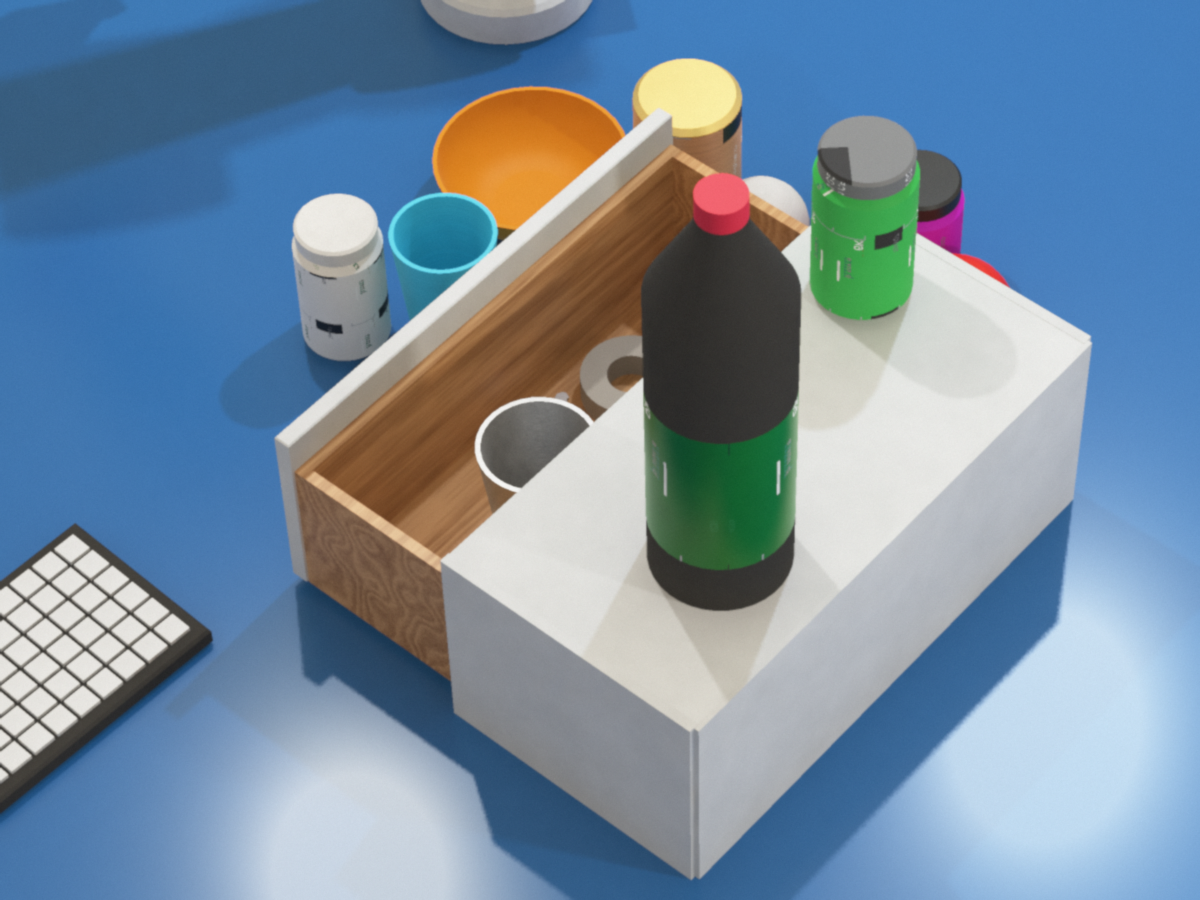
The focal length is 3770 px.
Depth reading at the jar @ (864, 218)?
The jar @ (864, 218) lies at roughly 2.28 m from the camera.
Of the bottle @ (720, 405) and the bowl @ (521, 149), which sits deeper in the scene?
Depth comparison of the bottle @ (720, 405) and the bowl @ (521, 149): the farther is the bowl.
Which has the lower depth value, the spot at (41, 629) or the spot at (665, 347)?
Of the two, the spot at (41, 629) and the spot at (665, 347), the one nearest the camera is the spot at (665, 347).
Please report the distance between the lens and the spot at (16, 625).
The camera is separated from the spot at (16, 625) by 2.39 m.
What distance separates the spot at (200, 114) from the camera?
The camera sees the spot at (200, 114) at a depth of 2.70 m.
